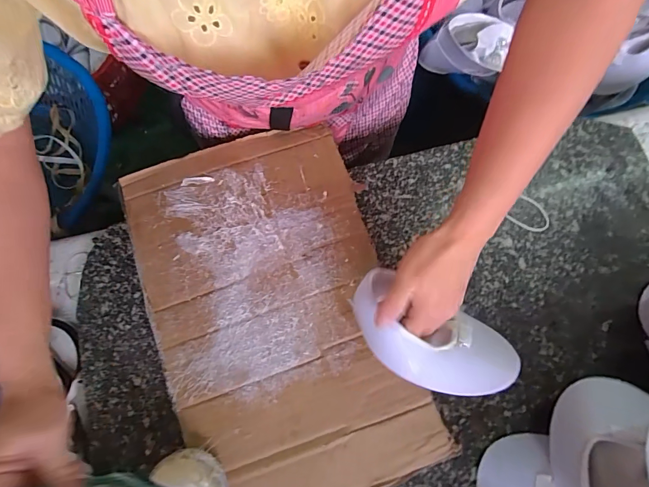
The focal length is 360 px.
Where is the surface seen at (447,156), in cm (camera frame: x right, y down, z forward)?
(15.5, -11.0, 48.4)

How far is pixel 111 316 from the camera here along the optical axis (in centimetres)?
39.6

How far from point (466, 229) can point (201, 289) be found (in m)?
0.285

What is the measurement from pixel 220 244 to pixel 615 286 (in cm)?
46.3

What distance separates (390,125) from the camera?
0.593 m

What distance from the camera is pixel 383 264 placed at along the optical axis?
435mm

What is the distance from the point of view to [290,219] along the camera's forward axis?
43.6cm

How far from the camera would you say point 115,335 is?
15.36 inches

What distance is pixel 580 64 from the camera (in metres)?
0.261

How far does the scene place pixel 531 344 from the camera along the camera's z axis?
41.9cm

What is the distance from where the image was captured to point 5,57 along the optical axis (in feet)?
0.634

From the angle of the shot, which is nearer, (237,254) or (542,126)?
(542,126)

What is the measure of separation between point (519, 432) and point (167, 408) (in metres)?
0.381

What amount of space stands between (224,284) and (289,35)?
0.261 metres

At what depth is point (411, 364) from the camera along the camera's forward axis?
32.3 centimetres

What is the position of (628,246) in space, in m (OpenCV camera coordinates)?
(0.360, 0.006, 0.460)

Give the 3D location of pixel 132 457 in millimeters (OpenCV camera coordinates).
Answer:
(-207, 231, 353)

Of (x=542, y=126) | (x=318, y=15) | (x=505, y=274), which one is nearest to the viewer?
(x=318, y=15)

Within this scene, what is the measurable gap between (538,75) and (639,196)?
0.317 metres

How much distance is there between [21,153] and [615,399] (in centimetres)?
56.9

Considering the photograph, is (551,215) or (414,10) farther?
(551,215)

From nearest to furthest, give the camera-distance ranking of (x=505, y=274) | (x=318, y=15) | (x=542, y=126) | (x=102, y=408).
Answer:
(x=318, y=15) → (x=542, y=126) → (x=102, y=408) → (x=505, y=274)

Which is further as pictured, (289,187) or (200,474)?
(289,187)
